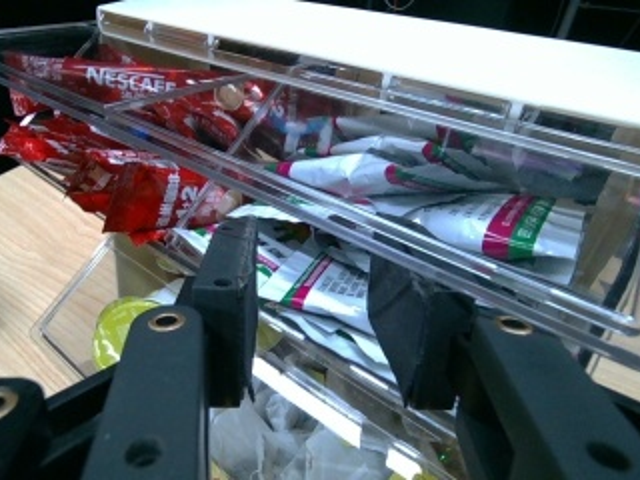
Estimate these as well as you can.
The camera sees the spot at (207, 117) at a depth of 0.166 m.
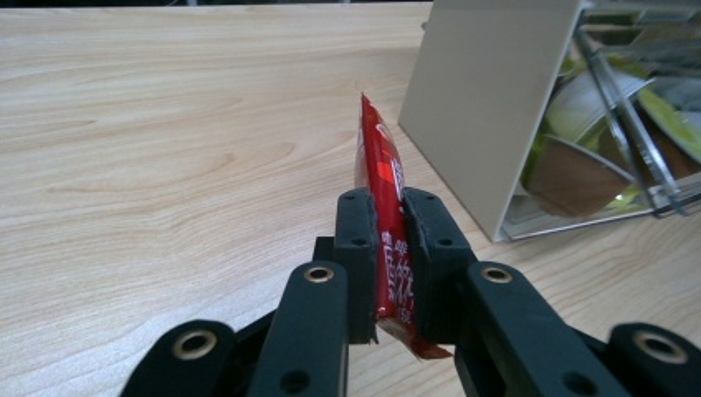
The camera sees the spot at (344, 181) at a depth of 0.238 m.
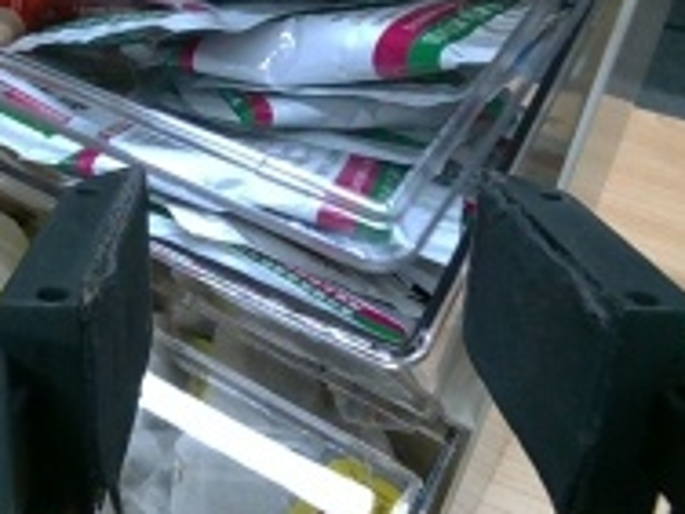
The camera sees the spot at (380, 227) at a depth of 0.140 m.
